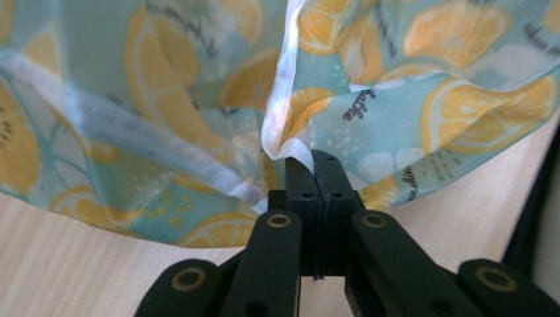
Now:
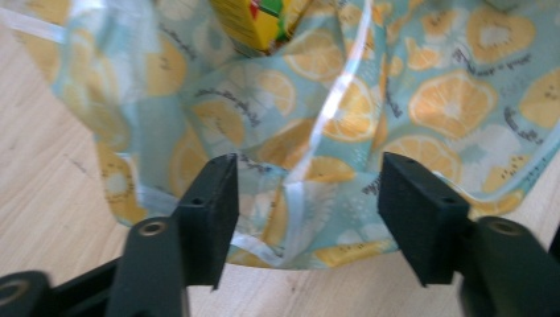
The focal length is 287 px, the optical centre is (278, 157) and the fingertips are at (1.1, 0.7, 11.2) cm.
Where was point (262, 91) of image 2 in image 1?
[219, 10]
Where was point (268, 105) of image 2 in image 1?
[229, 28]
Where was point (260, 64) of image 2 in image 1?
out of view
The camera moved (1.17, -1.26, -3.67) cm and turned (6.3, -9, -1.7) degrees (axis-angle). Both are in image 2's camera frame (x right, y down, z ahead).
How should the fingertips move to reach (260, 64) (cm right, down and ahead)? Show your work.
Match in image 1: out of view, so can't triangulate
Depth ≈ 19.6 cm
Right of the camera = (x − centre x) × depth ÷ focal length = (260 − 278) × 19.6 ÷ 287 = -1.2 cm
Down from the camera = (y − centre y) × depth ÷ focal length = (64 − 157) × 19.6 ÷ 287 = -6.4 cm
From the fingertips = (right, down, depth) − fingertips = (-1.2, -6.4, 19.6) − (1.1, 0.7, 11.2) = (-2.3, -7.1, 8.4) cm
Between the fingers? no
